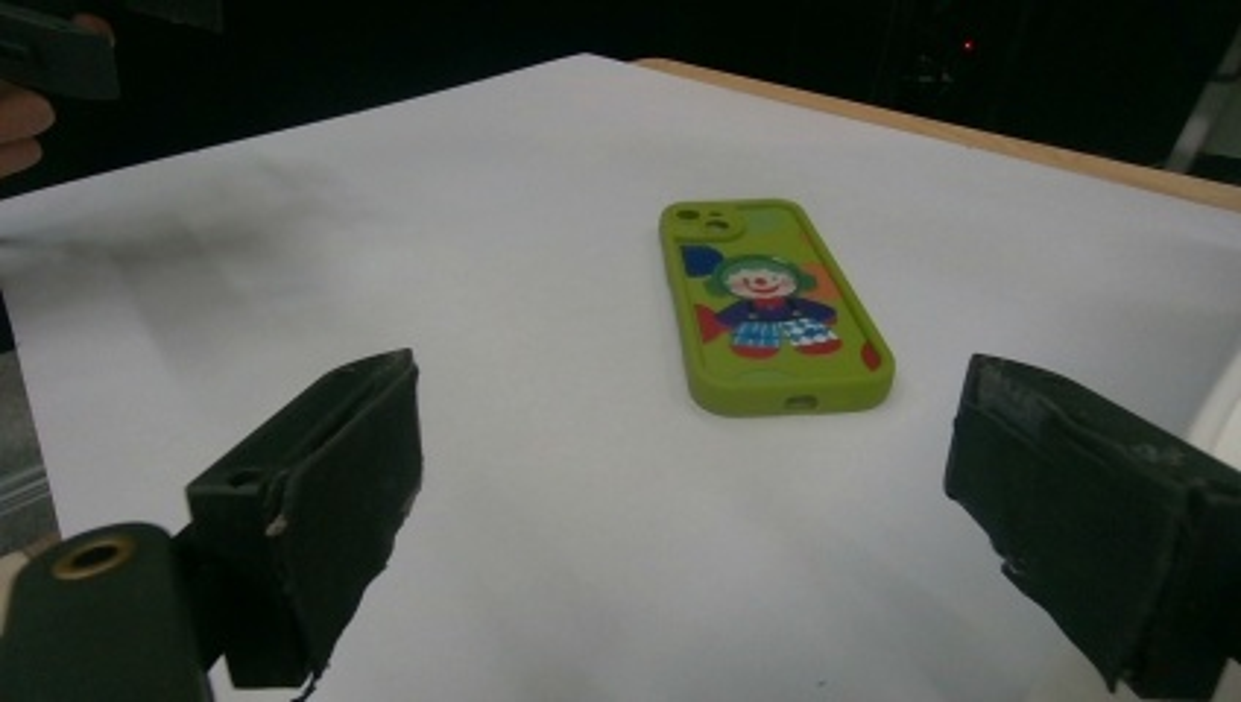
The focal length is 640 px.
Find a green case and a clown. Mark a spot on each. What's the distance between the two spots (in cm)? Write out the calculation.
Green case: at (785, 355), depth ≈ 24.1 cm
Clown: at (774, 317), depth ≈ 26.0 cm
Difference across the image ≈ 1.5 cm
Depth difference = 26.0 - 24.1 = 1.9 cm
Distance = sqrt(difference across the image^2 + depth difference^2) = sqrt(1.5^2 + 1.9^2) = 2.4 cm
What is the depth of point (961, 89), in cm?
169.8
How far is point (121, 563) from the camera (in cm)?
5.9
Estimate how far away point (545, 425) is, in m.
0.23
